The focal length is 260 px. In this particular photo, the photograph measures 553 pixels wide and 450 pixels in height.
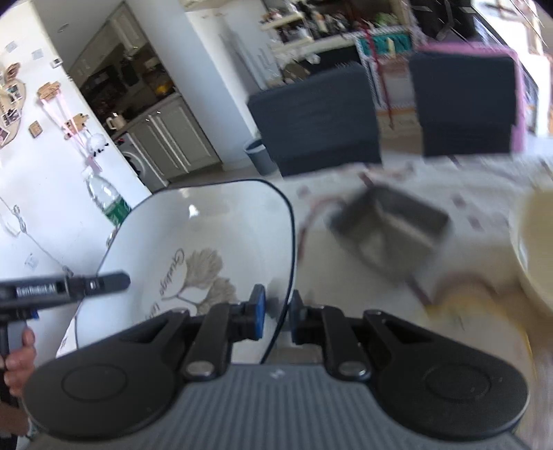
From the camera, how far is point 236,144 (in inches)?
87.00

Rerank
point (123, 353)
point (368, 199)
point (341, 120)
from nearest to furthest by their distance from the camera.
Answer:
point (123, 353)
point (368, 199)
point (341, 120)

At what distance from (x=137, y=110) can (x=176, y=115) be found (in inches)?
37.12

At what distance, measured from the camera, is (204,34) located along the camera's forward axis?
1.49 meters

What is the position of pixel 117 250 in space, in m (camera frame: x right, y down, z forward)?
(-0.139, 0.013, 0.195)

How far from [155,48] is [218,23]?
1.916 ft

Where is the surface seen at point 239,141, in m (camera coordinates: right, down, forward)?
(-0.327, -0.833, 2.176)

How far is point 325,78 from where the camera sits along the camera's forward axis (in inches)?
25.81

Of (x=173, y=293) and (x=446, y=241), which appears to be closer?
(x=173, y=293)

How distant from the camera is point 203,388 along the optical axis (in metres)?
0.05

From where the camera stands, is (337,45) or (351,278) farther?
(337,45)

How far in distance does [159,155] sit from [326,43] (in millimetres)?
2038

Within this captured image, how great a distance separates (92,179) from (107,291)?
0.44 m

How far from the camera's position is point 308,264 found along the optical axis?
1.146 ft

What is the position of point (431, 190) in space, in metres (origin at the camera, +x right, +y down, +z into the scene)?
(0.239, -0.070, 0.342)

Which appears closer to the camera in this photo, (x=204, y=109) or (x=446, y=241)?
(x=446, y=241)

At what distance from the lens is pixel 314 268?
1.119ft

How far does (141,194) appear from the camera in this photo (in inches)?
46.71

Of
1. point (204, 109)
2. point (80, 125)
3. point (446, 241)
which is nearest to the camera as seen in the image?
point (446, 241)

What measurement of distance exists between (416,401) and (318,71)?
2014mm

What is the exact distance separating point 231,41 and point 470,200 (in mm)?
2356

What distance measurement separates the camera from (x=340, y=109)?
0.72m

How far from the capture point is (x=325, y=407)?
1.73 inches
